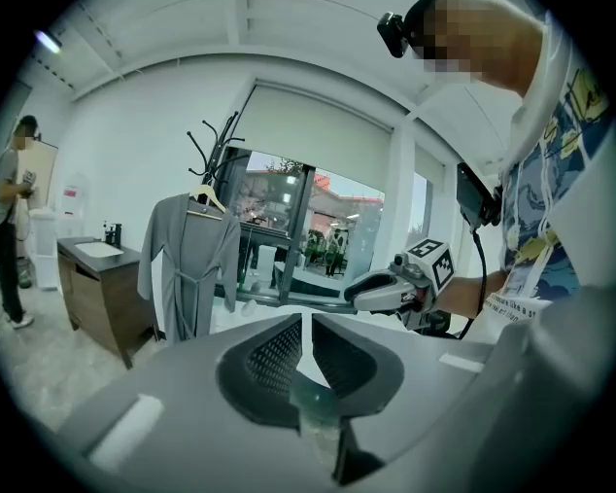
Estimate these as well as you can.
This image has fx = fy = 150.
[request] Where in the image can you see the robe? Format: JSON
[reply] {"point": [186, 269]}
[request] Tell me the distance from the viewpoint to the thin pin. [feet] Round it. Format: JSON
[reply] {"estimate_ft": null}
